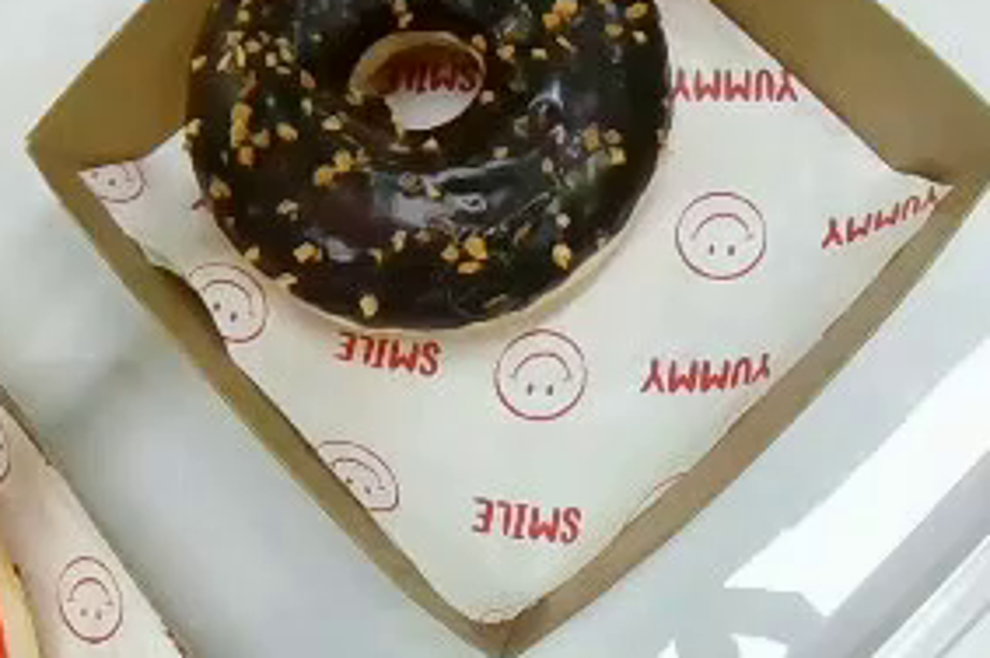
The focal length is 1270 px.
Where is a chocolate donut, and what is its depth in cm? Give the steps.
Position in the image: (449, 222)
Opposite edges: (190, 98), (666, 98)
Size in pixels = 666 - 190 = 476 px
Actual size ~ 8.6 cm
Distance from the camera = focal length * actual size / size in pixels = 1270 * 8.6 / 476 = 22.9 cm
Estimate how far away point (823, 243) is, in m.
0.226
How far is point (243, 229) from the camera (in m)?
0.225
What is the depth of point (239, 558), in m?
0.252
